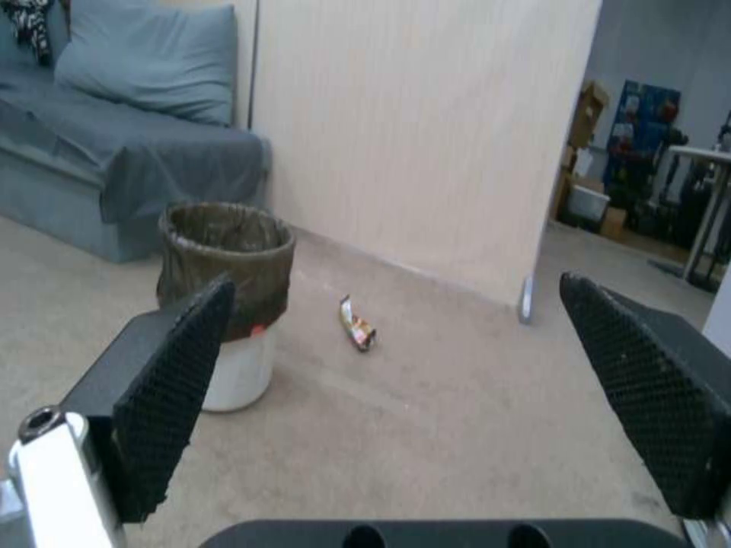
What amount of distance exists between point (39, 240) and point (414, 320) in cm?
115.7

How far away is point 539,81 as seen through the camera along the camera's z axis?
1336 millimetres

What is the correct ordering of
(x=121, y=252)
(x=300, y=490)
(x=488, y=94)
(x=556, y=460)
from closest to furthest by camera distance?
1. (x=300, y=490)
2. (x=556, y=460)
3. (x=121, y=252)
4. (x=488, y=94)

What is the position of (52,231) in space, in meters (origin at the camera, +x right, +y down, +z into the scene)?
(-0.970, -0.101, 1.144)

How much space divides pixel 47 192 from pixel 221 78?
2.442ft

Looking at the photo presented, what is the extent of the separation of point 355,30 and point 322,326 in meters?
0.965

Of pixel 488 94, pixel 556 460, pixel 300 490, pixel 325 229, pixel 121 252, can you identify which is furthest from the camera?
pixel 325 229

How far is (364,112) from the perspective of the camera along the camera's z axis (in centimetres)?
156.9

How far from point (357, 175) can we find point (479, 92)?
0.556 metres

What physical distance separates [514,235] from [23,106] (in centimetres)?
163.6

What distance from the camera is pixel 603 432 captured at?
36.90 inches

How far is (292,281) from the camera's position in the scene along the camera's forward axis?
127.7cm

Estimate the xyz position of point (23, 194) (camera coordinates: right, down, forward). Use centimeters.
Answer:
(-105.2, -18.7, 113.8)

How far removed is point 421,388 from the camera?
92.2 cm

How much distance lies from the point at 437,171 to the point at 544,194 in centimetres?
41.8

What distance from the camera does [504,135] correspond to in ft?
4.670

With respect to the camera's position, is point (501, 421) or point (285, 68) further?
point (285, 68)

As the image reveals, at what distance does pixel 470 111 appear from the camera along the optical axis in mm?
1446

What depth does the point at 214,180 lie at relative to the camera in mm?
1343

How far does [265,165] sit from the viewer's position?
1730 mm

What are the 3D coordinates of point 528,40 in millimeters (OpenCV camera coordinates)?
(580, -628, 1318)

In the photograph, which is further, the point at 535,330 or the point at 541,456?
the point at 535,330
